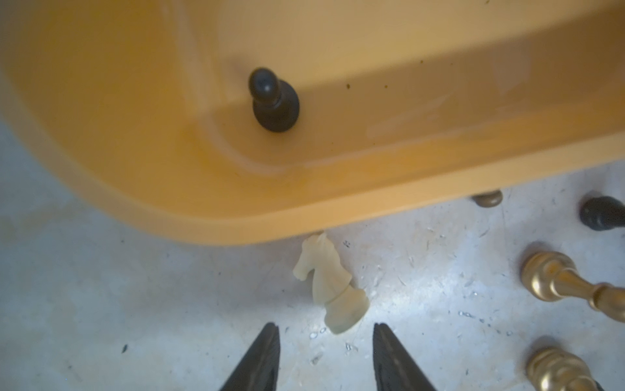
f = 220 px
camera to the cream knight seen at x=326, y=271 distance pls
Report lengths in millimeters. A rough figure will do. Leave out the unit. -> 108
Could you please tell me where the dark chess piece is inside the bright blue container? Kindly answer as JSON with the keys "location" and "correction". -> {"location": "towards the left part of the container in view", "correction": "the container is yellow-orange, not bright blue"}
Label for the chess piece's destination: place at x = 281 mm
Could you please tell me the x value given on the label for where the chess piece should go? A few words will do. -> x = 281 mm
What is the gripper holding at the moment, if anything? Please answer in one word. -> Nothing
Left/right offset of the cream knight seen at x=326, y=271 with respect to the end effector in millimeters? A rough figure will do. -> 4 to the right
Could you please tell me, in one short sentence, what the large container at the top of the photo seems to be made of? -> It seems to be made of plastic.
